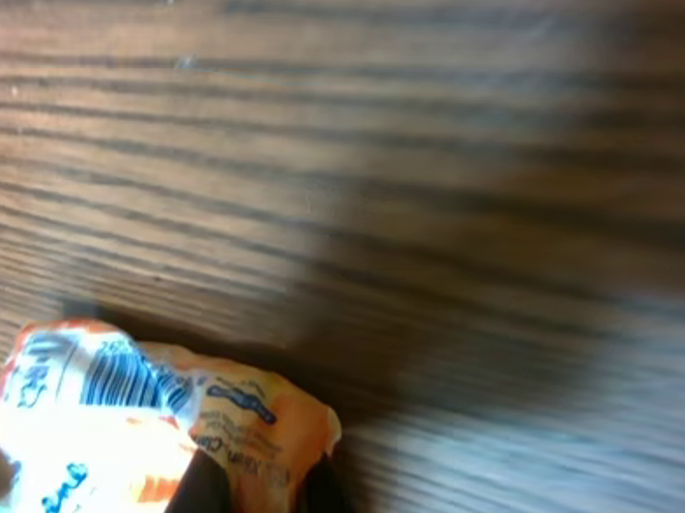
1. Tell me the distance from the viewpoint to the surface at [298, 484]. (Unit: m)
0.081 meters
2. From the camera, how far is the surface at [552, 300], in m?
0.077 meters
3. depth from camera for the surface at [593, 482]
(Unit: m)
0.089 meters
